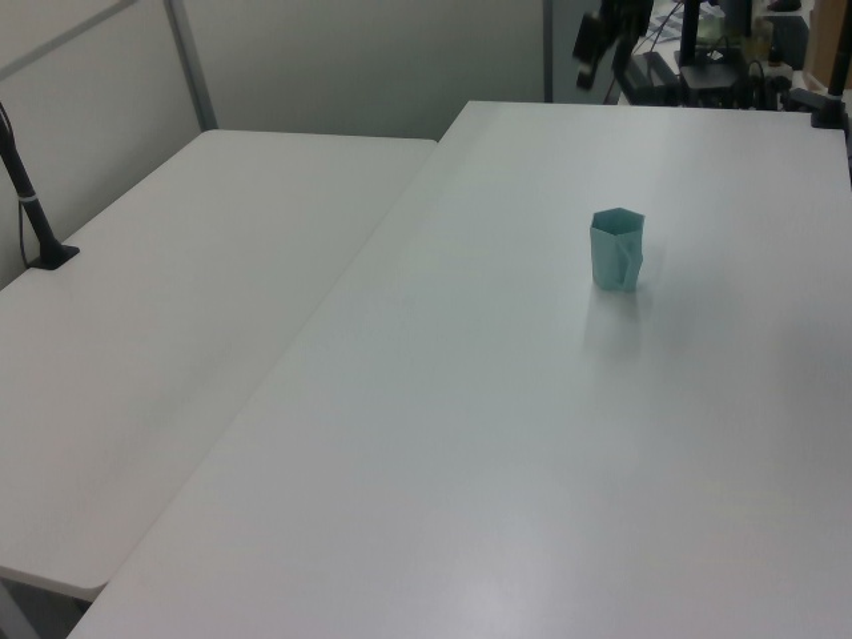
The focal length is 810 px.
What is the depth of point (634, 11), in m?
1.064
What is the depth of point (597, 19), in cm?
101.5
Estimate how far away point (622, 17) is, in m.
1.047
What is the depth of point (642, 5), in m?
1.096
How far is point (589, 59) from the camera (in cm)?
104.1
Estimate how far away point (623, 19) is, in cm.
104.5
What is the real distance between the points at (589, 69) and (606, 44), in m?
0.038
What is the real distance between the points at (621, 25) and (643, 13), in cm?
8.2
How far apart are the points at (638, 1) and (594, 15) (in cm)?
5.9
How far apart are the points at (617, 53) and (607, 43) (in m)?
0.099
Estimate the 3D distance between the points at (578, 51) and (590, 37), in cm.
2.5
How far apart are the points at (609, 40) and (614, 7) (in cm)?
4.1
